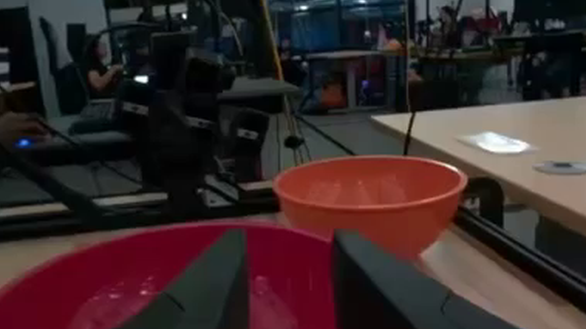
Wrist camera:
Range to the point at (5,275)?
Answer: Looking through the camera, the point at (5,275) is about 597 mm away.
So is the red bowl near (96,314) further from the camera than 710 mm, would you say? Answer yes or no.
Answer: No.
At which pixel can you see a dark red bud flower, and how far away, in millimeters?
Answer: I can't tell, because I don't see any dark red bud flower.
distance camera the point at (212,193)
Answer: The point at (212,193) appears at a camera distance of 790 mm.
